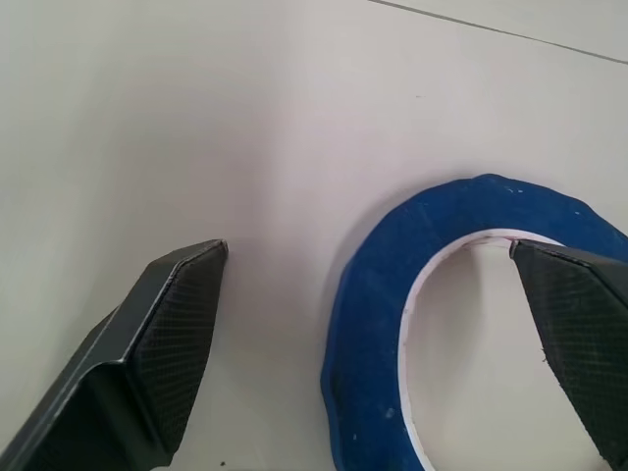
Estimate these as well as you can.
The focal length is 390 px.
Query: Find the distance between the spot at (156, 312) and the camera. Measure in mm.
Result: 63mm
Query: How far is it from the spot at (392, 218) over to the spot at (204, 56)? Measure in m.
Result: 0.076m
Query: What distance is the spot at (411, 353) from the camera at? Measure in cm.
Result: 10.1cm
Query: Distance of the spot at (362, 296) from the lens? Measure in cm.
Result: 9.3cm
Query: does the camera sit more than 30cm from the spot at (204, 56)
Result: no
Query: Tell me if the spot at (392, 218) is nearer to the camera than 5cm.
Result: no
